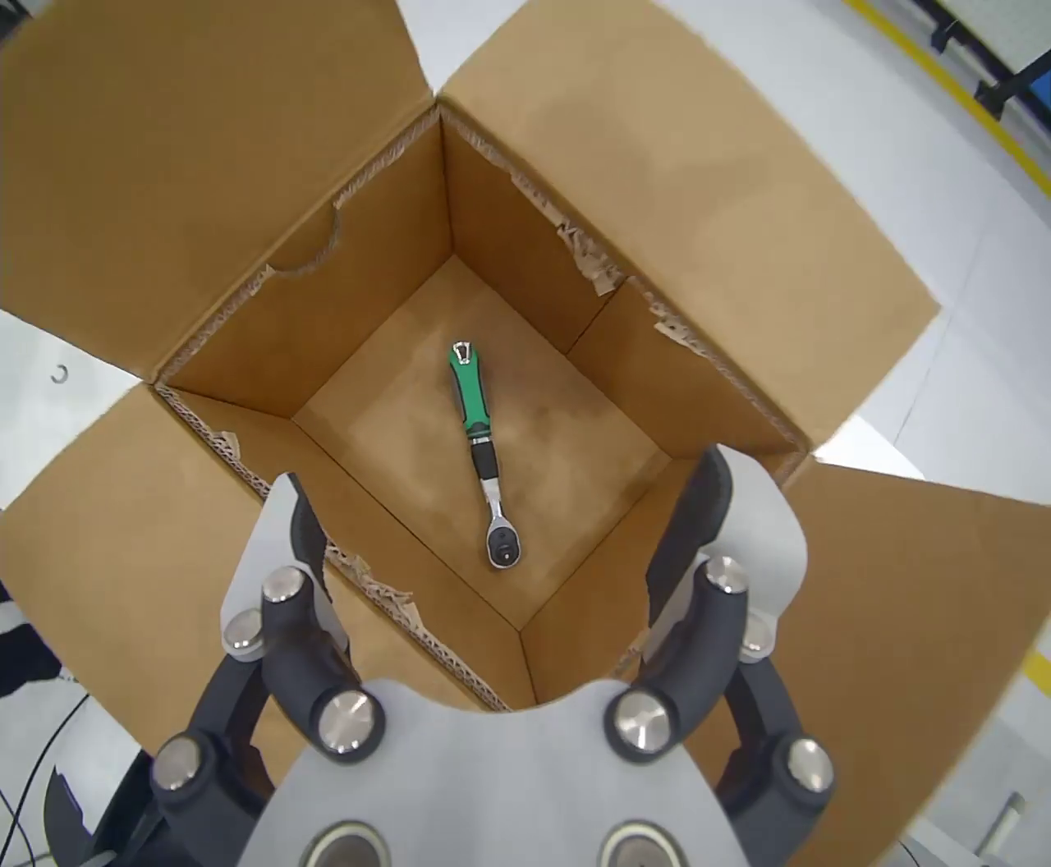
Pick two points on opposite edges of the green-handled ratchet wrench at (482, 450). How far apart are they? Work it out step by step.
Real span ≈ 20.3 cm
Endpoints: (460, 342), (507, 567)
Span in pixels = √((507 − 460)² + (567 − 342)²) = 230 px
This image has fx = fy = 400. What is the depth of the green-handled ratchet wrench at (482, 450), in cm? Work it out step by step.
Distance = focal length × real span / span in pixels = 400 × 20.3 / 230 = 35.3 cm
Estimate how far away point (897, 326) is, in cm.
23.5
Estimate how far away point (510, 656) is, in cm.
29.2
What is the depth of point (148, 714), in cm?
18.2
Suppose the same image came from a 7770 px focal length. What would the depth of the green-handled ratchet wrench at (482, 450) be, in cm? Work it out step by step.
Distance = focal length × real span / span in pixels = 7770 × 20.3 / 230 = 685.8 cm
